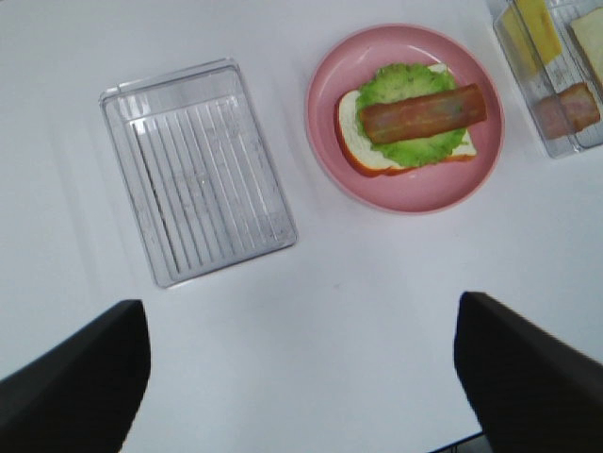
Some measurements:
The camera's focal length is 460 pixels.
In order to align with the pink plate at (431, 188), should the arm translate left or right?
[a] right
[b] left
a
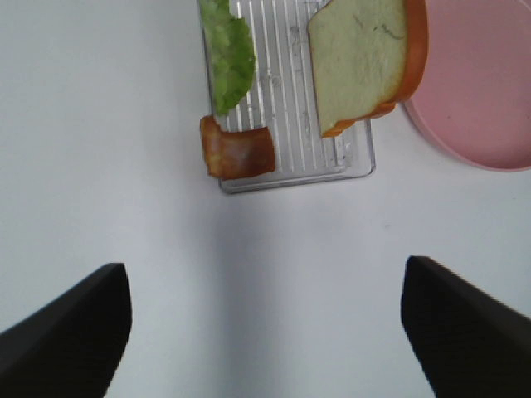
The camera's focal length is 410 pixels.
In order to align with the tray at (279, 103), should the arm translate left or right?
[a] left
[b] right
b
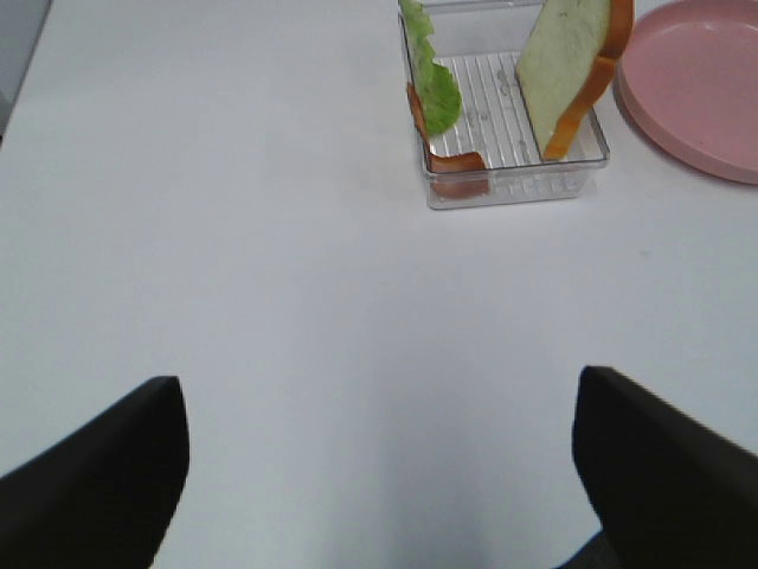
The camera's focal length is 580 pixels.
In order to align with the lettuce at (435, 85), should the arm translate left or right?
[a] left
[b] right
b
